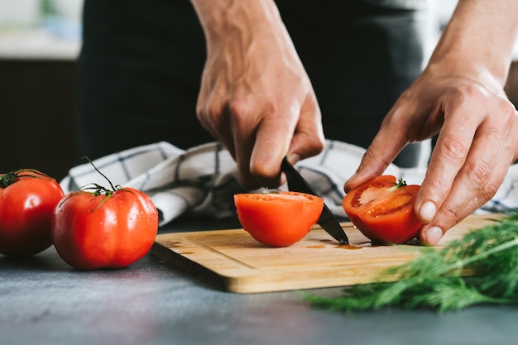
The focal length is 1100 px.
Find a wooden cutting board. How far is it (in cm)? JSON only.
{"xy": [288, 261], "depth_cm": 86.8}
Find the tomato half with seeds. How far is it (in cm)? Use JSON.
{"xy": [278, 215], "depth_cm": 92.9}
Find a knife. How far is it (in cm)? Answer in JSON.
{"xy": [326, 212], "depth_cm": 98.9}
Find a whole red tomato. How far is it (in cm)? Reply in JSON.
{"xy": [104, 227], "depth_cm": 86.2}
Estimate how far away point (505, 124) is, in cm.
100.7
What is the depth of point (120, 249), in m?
0.868
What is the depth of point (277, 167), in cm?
105.8
